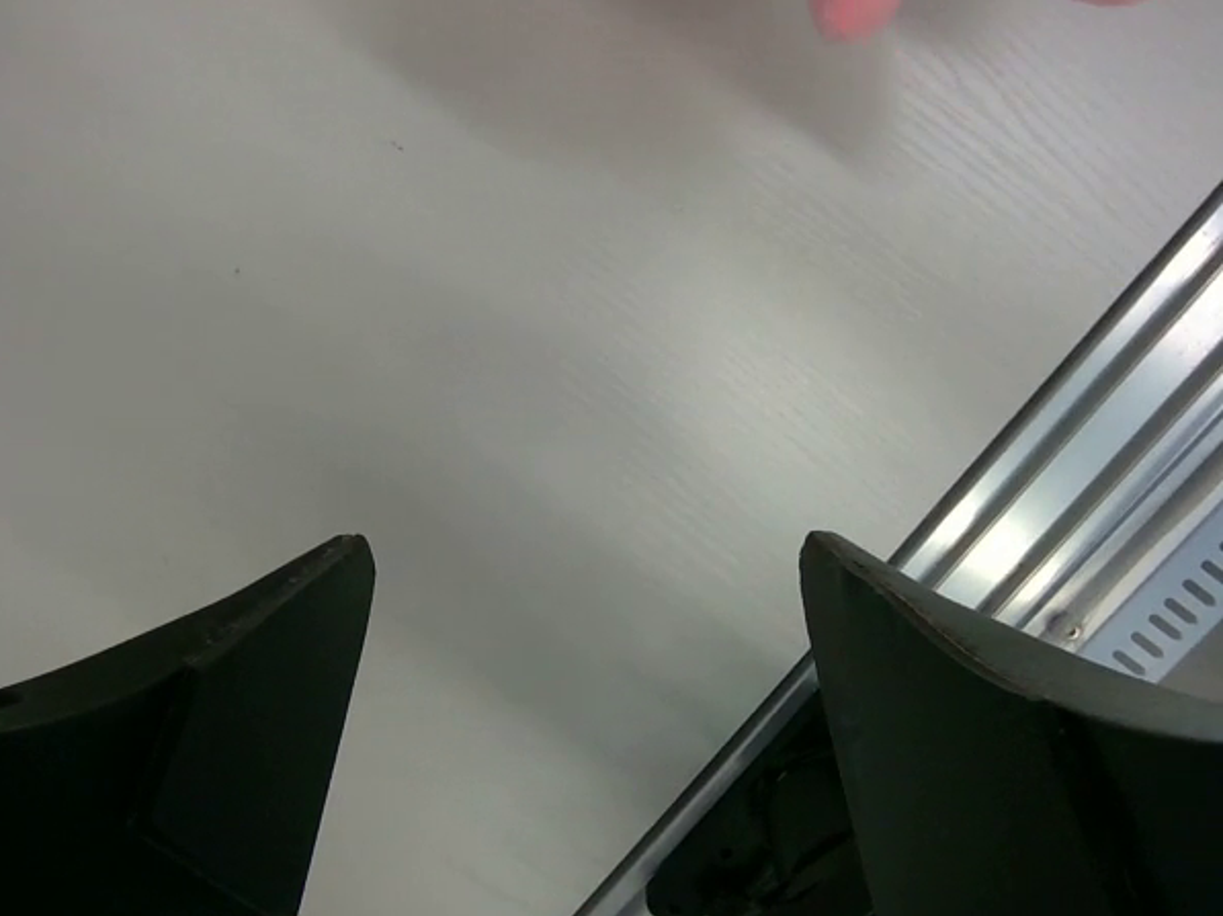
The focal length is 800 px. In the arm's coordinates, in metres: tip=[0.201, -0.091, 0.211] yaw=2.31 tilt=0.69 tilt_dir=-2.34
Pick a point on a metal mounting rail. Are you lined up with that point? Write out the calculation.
Metal mounting rail: pixel (1080, 533)
Spot straight below the gripper: (613, 413)
Error right in the image ~ 0.204 m
Error up in the image ~ -0.055 m
Image right, in the arm's axes = (cos(yaw), sin(yaw)) = (cos(2.31), sin(2.31)) = (-0.674, 0.739)
Image up, in the arm's axes = (-sin(yaw), cos(yaw)) = (-0.739, -0.674)
Move = error right * image right + error up * image up = 0.204 * (-0.674, 0.739) + (-0.055) * (-0.739, -0.674) = (-0.097, 0.188) m
Goal = tip + move = (0.201, -0.091) + (-0.097, 0.188) = (0.104, 0.097) m
Distance to move = sqrt((-0.097)**2 + 0.188**2) = 0.212 m
Lined up (within 0.02 m)? 0.212 >= 0.02, so no
